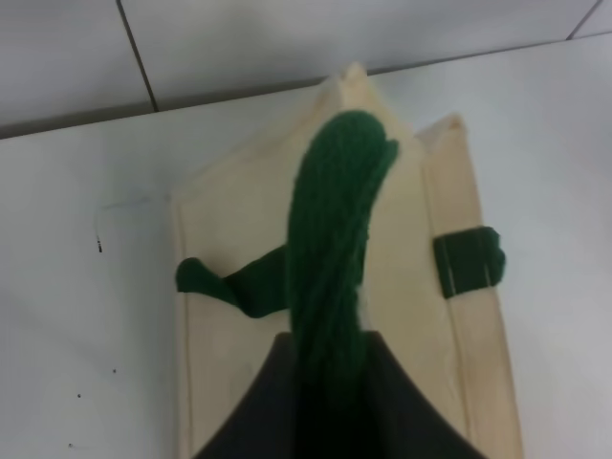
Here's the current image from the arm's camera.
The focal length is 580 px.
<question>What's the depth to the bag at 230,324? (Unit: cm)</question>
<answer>Looks like 45.4 centimetres.</answer>
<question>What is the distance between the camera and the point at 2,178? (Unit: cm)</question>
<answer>Looks like 49.1 centimetres.</answer>
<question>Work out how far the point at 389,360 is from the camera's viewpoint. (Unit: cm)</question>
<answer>Roughly 10.6 centimetres from the viewpoint.</answer>
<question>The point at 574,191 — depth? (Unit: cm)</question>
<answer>Close to 53.6 centimetres.</answer>
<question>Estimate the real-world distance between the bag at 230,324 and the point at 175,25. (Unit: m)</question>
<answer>Straight line: 0.246 metres.</answer>
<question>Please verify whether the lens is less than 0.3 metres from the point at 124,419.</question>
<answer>No.</answer>
